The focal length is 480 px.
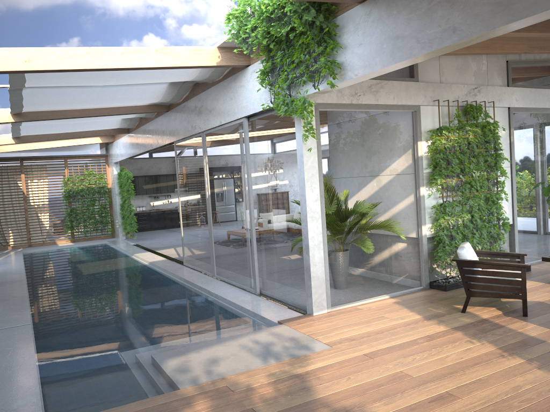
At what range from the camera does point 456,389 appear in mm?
3723

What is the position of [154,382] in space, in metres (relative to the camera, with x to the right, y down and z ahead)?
(-1.13, 1.65, 4.47)

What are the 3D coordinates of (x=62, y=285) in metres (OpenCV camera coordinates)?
(-4.27, 1.59, 9.54)

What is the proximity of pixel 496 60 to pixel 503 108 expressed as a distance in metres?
0.77

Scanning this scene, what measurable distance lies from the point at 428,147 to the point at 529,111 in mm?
2434

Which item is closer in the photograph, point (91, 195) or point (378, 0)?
point (378, 0)

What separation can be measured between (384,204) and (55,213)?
64.2 ft

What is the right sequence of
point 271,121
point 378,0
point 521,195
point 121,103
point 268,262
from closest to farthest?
point 378,0, point 271,121, point 268,262, point 521,195, point 121,103

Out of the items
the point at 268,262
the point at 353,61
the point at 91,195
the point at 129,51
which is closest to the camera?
the point at 353,61

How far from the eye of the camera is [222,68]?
7.52m

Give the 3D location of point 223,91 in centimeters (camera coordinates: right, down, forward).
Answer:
(-85, -188, 783)

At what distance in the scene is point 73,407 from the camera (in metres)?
4.05

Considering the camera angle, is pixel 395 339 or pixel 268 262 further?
pixel 268 262

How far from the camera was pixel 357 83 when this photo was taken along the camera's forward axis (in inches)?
245

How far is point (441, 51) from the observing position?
4.01 meters

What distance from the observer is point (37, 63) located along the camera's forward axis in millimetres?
5597

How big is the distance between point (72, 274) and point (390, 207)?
7.57 m

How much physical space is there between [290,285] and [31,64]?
4.25 metres

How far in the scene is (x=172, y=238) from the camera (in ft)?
52.7

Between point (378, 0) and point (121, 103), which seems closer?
point (378, 0)

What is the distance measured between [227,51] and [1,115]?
16.8 feet

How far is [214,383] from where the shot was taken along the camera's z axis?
4136 millimetres

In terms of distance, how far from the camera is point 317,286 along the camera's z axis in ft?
19.6
